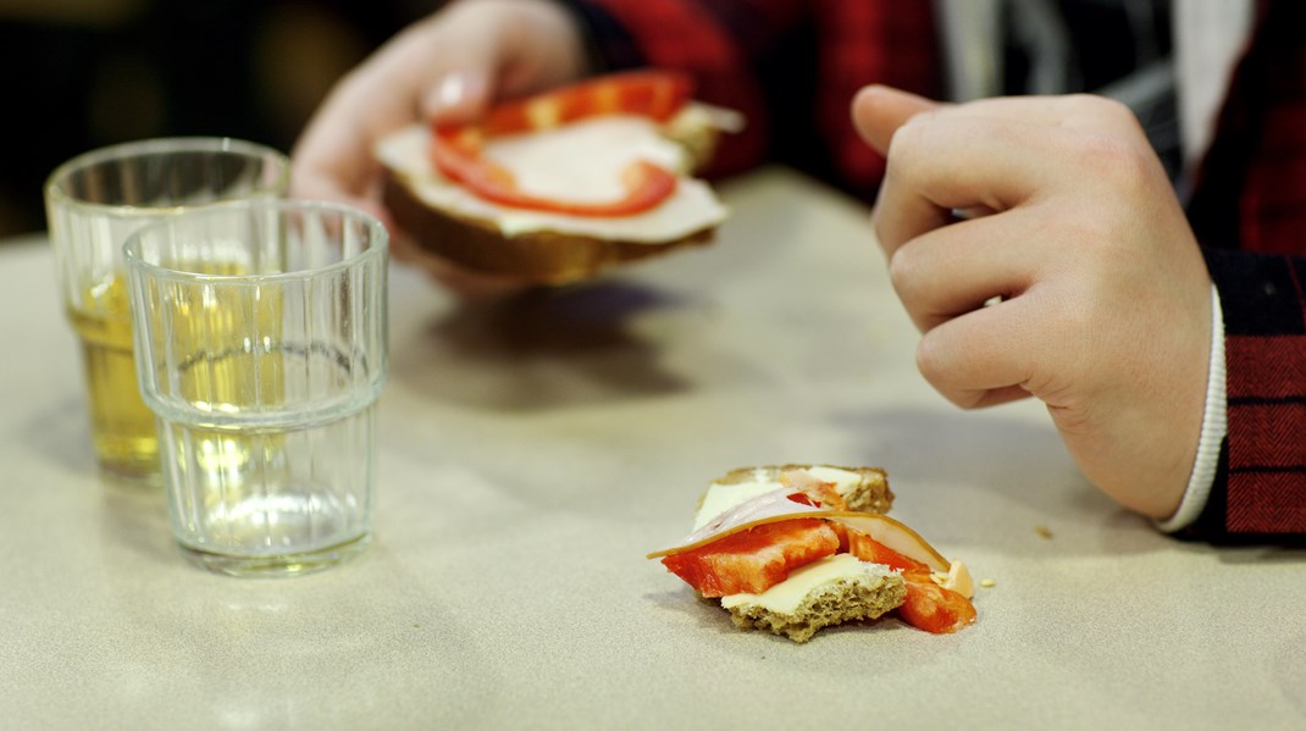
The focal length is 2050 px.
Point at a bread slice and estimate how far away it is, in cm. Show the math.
Location: (557, 232)
Edges: (392, 214), (710, 190)
Apparent size = sqrt((710 - 392)^2 + (214 - 190)^2) = 319 px
Physical size ≈ 9.4 cm
Depth = focal length * physical size / apparent size = 2050 * 9.4 / 319 = 60.4 cm
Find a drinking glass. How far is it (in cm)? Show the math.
Location: (263, 378)
Edges: (253, 201), (276, 575)
Apparent size = sqrt((276 - 253)^2 + (575 - 201)^2) = 375 px
Physical size ≈ 9.0 cm
Depth = focal length * physical size / apparent size = 2050 * 9.0 / 375 = 49.2 cm
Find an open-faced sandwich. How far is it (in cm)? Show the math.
Location: (562, 178)
Edges: (387, 206), (740, 123)
Apparent size = sqrt((740 - 387)^2 + (206 - 123)^2) = 363 px
Physical size ≈ 11.1 cm
Depth = focal length * physical size / apparent size = 2050 * 11.1 / 363 = 62.7 cm
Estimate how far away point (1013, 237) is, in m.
0.490
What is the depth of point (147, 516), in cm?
52.5
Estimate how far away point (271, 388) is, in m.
0.488
